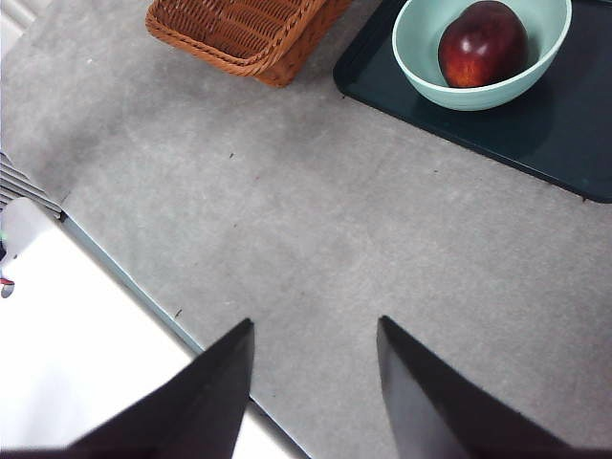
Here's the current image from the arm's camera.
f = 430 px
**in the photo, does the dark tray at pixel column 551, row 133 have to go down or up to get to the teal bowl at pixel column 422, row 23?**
up

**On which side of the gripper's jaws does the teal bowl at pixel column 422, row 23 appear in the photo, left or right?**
right

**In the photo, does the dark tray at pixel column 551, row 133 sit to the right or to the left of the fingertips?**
right

